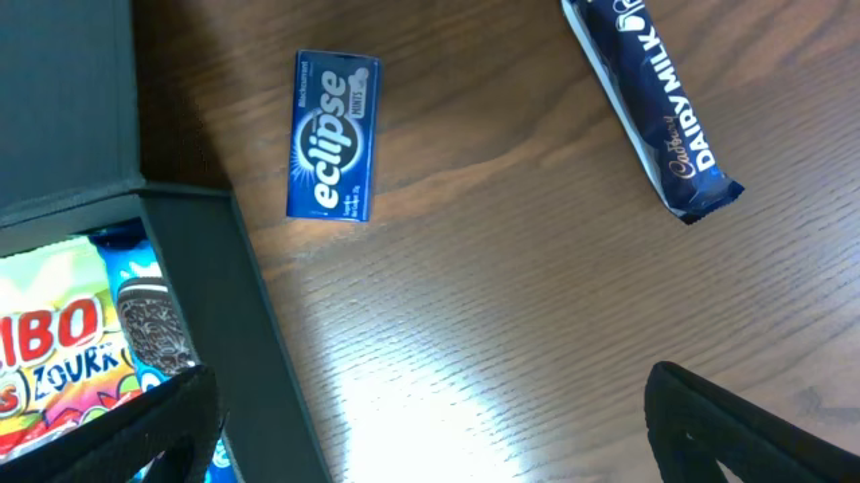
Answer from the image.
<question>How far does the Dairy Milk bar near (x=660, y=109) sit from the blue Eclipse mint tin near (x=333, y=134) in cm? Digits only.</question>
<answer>16</answer>
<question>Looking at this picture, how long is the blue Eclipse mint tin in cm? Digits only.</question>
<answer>8</answer>
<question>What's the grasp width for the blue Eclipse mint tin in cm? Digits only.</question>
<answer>4</answer>
